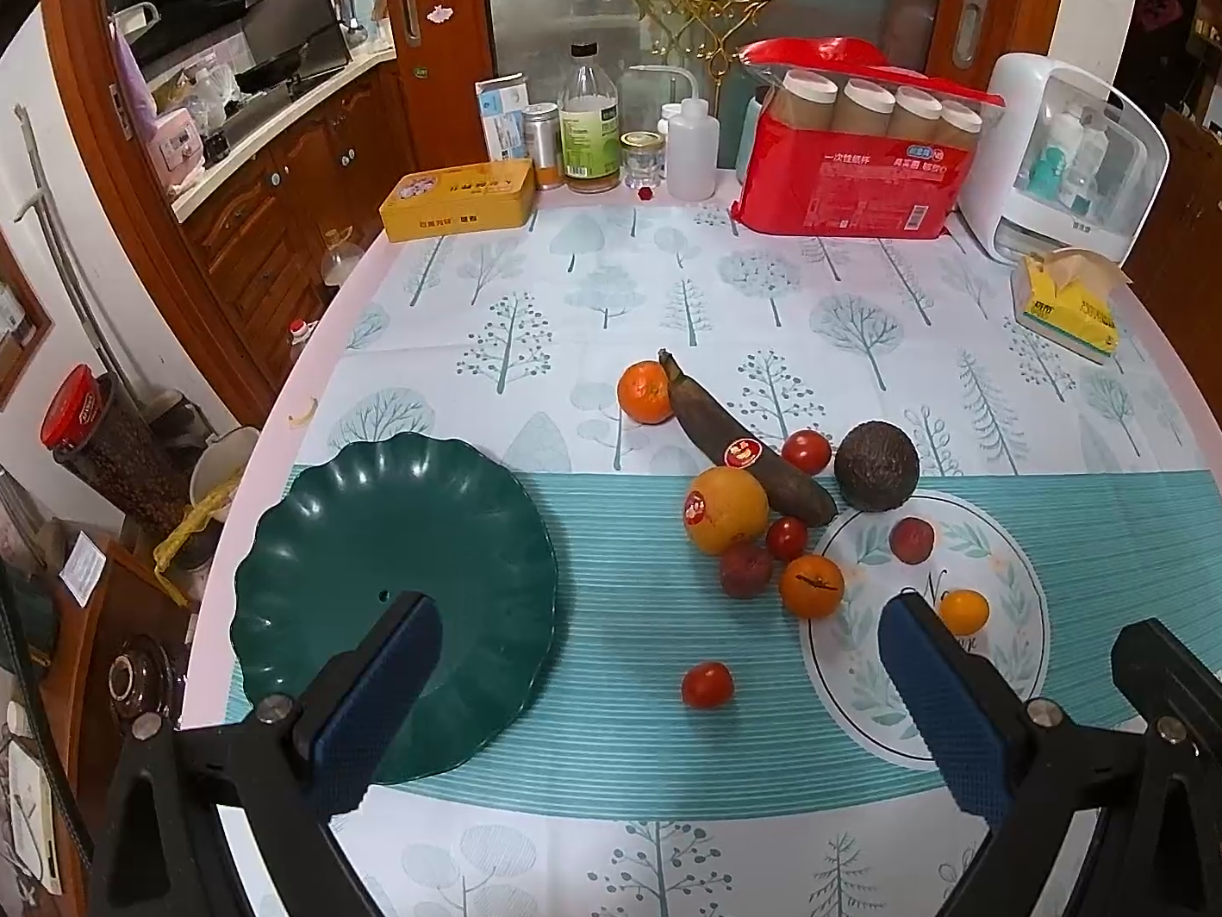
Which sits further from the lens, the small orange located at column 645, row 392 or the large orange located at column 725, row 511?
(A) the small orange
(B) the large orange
(A) the small orange

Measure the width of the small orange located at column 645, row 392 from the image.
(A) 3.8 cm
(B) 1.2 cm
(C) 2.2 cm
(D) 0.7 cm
(A) 3.8 cm

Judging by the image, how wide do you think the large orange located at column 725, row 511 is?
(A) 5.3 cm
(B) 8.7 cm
(A) 5.3 cm

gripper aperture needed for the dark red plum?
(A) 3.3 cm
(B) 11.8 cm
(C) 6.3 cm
(A) 3.3 cm

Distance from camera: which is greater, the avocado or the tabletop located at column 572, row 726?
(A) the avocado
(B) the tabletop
(A) the avocado

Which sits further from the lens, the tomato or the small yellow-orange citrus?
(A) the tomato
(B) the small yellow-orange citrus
(A) the tomato

